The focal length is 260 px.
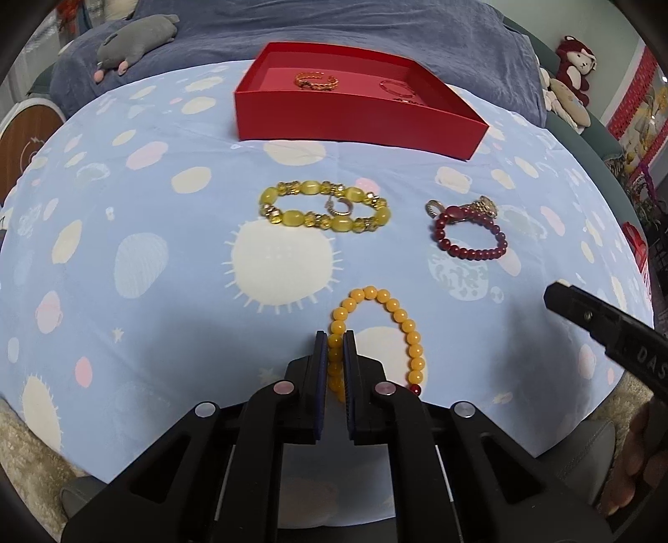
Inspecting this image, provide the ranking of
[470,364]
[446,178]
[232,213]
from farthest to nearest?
[446,178] → [232,213] → [470,364]

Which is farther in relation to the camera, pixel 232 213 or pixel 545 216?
pixel 545 216

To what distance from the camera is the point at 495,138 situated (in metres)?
0.30

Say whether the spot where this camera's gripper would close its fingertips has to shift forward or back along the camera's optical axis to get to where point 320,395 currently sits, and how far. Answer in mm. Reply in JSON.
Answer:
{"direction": "back", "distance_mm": 56}

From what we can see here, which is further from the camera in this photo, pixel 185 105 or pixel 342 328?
pixel 185 105

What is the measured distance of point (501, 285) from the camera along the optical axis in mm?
161

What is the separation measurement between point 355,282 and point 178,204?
0.445ft

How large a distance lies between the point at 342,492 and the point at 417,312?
10.7cm

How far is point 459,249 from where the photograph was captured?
16.5 centimetres

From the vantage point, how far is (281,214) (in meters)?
0.16

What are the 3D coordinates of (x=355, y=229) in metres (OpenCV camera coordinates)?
(0.013, -0.027, 0.163)

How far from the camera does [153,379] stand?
0.331ft

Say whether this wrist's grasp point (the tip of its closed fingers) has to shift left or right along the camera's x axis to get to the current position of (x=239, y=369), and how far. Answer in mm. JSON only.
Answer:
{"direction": "left", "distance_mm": 46}

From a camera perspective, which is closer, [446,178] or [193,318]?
[193,318]

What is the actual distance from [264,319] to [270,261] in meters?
0.04

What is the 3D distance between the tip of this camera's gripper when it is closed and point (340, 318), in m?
0.01

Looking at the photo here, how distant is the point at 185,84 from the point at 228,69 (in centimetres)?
8.0

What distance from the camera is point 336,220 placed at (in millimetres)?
161

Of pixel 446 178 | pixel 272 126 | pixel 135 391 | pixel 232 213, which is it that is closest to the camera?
pixel 135 391

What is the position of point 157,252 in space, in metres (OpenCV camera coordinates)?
(-0.113, -0.012, 0.136)

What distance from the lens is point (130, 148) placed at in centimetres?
18.5

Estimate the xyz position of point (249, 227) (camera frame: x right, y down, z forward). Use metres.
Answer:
(-0.053, -0.028, 0.154)

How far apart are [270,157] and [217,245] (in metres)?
0.09

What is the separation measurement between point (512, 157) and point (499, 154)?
0.113 feet

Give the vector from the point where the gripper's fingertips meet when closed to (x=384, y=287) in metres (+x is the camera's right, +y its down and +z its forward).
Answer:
(0.029, -0.025, 0.017)

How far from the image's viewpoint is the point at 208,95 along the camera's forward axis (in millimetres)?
247

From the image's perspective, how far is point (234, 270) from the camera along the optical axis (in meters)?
0.14
